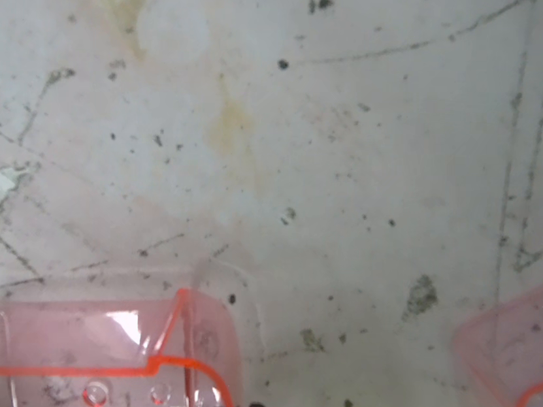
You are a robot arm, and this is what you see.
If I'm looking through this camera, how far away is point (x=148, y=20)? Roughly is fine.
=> roughly 9 centimetres
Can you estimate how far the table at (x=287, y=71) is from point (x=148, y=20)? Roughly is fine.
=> roughly 3 centimetres
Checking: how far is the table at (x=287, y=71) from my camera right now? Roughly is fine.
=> roughly 9 centimetres
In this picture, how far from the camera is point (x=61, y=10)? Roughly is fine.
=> roughly 9 centimetres
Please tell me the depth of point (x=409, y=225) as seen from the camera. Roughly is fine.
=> roughly 10 centimetres
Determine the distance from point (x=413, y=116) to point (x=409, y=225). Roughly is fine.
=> roughly 2 centimetres
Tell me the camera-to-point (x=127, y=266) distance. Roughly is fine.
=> roughly 10 centimetres
